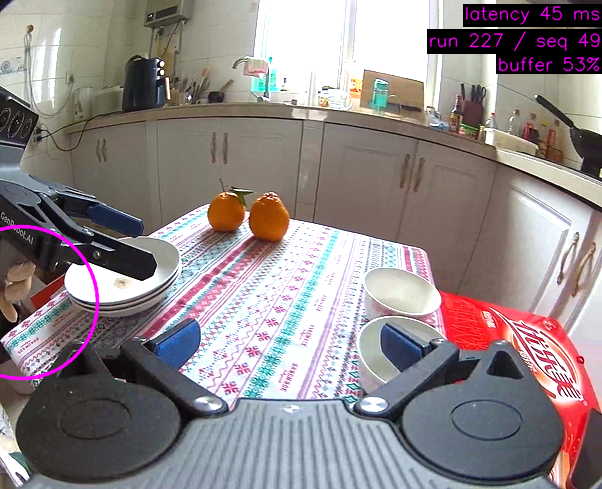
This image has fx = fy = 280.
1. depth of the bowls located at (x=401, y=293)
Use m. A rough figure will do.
0.4 meters
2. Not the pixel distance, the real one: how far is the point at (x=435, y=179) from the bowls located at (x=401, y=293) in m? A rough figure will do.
0.8 meters
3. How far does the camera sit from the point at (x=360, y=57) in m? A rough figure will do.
1.3 meters
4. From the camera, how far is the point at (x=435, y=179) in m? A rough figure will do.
1.0 meters
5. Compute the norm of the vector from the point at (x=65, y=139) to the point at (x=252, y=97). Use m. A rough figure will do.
1.3 meters
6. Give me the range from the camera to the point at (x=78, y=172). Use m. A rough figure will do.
1.4 meters
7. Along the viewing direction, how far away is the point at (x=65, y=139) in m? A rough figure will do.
1.3 meters
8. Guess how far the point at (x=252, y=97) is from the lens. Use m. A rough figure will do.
1.5 meters
